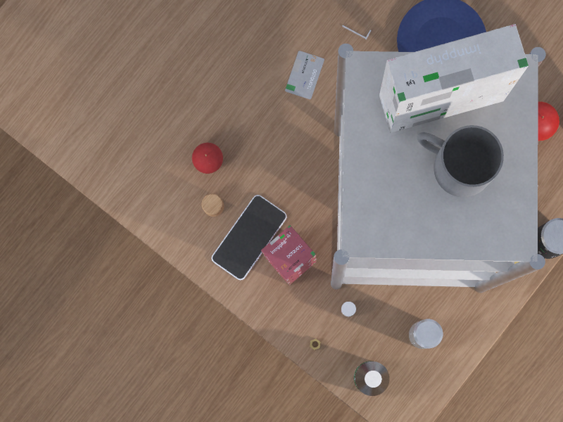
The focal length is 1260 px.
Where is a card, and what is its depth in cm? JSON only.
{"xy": [305, 74], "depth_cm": 247.5}
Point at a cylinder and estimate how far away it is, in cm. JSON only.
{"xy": [212, 205], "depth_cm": 241.2}
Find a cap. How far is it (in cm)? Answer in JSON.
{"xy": [348, 309], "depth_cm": 239.5}
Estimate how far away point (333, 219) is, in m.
2.442
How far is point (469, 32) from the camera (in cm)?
246.8
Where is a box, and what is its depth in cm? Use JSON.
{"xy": [452, 78], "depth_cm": 158.4}
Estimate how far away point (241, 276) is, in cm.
242.6
